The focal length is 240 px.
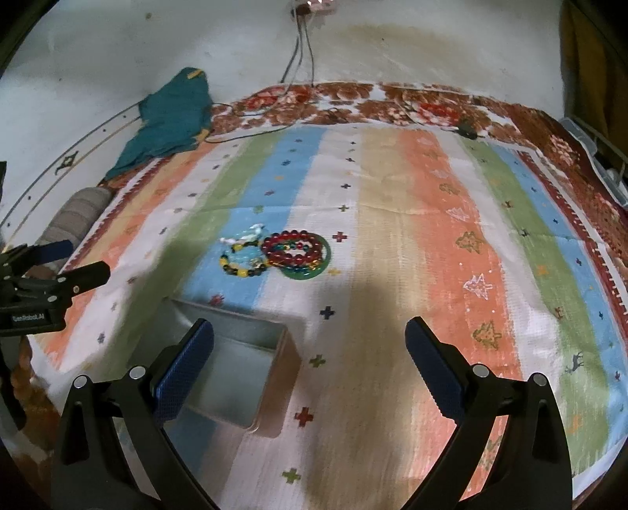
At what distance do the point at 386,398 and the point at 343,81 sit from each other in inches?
39.63

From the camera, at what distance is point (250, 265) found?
32.0 centimetres

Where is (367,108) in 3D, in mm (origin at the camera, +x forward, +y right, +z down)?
(680, 180, -494)

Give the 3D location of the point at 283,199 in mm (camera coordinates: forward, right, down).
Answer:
(408, -51, -100)

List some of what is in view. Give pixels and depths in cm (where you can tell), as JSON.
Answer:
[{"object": "open metal tin", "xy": [243, 377], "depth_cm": 21.6}, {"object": "yellow-and-black bead bracelet", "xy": [240, 270]}, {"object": "green bangle", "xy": [310, 274]}, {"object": "red bead bracelet", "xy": [297, 249]}]

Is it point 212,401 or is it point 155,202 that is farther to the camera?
point 155,202

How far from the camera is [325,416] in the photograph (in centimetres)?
17.8

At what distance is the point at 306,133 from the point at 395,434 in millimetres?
681

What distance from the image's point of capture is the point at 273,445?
0.161m

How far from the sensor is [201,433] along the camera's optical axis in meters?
0.169

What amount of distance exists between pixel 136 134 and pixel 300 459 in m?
1.139

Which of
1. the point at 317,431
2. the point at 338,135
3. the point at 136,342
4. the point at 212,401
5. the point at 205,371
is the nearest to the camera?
the point at 317,431

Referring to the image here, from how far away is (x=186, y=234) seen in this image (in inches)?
15.01

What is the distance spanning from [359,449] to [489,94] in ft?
3.825

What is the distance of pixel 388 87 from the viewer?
70.1 centimetres

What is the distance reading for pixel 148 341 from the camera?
19.0 centimetres

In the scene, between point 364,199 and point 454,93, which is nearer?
point 364,199

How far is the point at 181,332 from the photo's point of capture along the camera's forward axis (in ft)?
0.772
